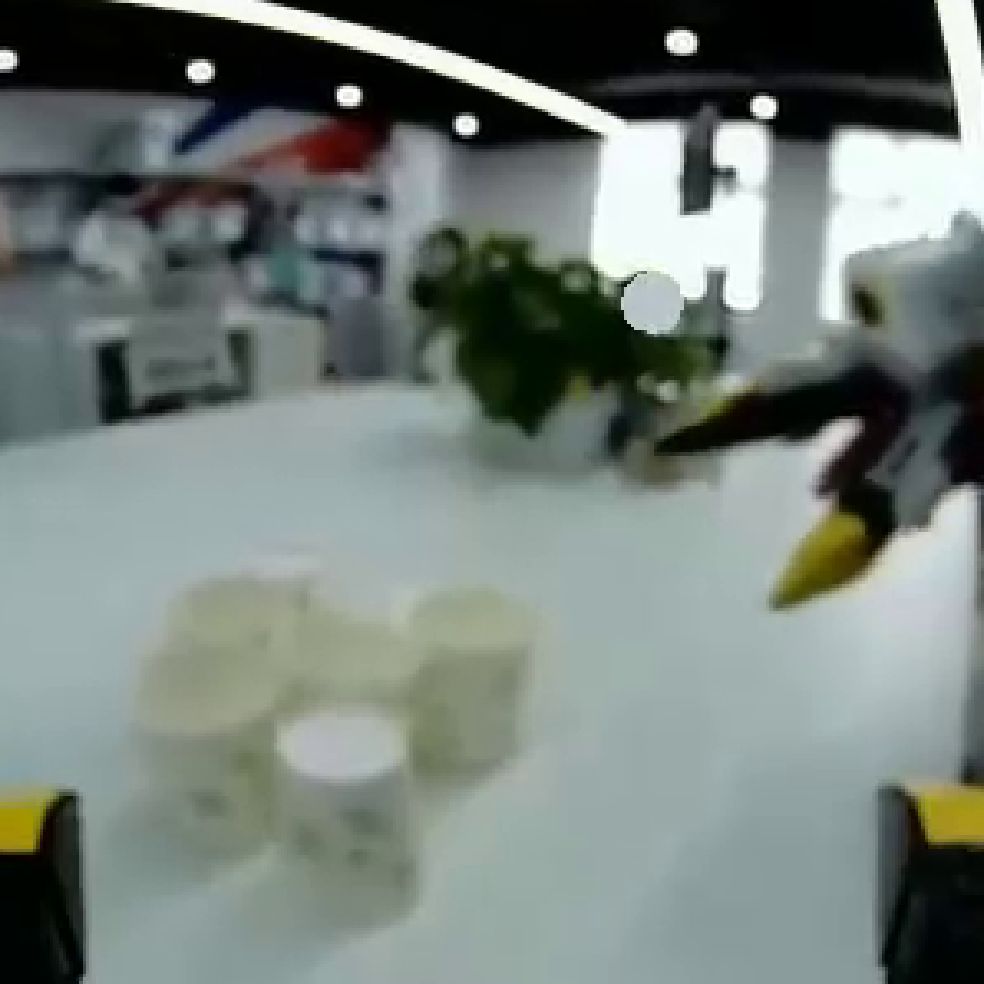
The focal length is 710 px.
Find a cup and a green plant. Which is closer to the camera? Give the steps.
Cup: pixel (473, 635), depth ≈ 34.8 cm
Green plant: pixel (539, 328), depth ≈ 81.2 cm
Depths: 34.8 < 81.2
Answer: cup
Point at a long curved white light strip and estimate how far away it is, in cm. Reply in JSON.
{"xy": [444, 64], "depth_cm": 420.0}
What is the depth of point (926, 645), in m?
0.496
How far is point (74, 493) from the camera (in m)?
0.755
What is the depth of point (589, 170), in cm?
557.0
